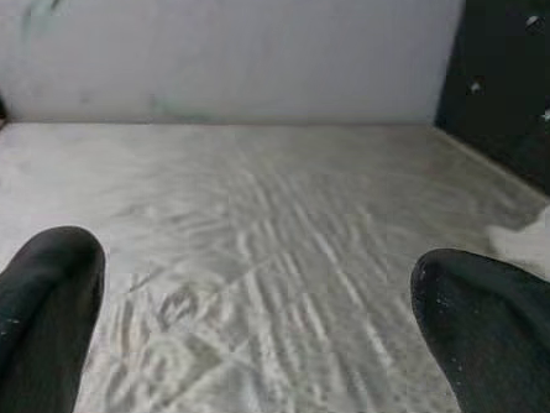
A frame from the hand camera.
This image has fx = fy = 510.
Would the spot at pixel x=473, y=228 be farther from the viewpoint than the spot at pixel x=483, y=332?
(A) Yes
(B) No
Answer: (A) Yes
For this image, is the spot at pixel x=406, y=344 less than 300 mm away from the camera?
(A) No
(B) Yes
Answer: (A) No
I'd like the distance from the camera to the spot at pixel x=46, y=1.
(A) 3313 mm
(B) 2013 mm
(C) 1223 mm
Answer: (C) 1223 mm
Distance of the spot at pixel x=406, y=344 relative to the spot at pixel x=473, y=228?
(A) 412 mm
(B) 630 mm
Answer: (A) 412 mm
